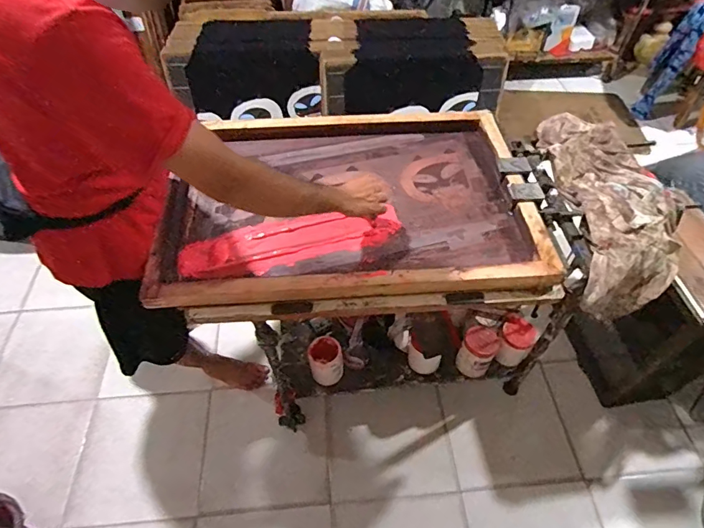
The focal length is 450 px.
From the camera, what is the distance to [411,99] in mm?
2084

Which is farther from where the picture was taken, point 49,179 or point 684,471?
point 684,471

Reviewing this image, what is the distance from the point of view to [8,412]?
1.640 meters

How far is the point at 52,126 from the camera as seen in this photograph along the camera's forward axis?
2.322 feet

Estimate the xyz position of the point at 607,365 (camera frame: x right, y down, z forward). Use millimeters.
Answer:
(878, 349, 1531)

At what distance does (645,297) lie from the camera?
1.008 m

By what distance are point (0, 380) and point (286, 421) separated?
3.790 feet

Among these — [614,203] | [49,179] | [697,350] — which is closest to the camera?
[49,179]

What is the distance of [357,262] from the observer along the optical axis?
100.2cm

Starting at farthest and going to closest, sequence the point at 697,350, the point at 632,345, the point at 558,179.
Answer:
the point at 632,345 > the point at 697,350 > the point at 558,179

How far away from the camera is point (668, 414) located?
61.91 inches

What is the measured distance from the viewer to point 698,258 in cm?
125.3

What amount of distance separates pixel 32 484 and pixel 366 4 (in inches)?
95.30

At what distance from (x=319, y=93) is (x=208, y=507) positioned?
5.632 ft

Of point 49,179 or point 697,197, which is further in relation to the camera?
point 697,197

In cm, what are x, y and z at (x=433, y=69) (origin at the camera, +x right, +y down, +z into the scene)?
(37.1, -88.4, 203.0)

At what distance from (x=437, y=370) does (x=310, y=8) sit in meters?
1.931

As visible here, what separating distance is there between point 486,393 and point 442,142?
896 mm

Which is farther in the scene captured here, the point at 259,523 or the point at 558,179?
the point at 259,523

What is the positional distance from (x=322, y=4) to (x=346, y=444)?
2054 millimetres

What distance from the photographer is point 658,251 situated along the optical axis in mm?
972

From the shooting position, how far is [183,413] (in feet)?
5.169

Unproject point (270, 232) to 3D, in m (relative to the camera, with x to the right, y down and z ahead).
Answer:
(-0.195, -0.075, 1.066)
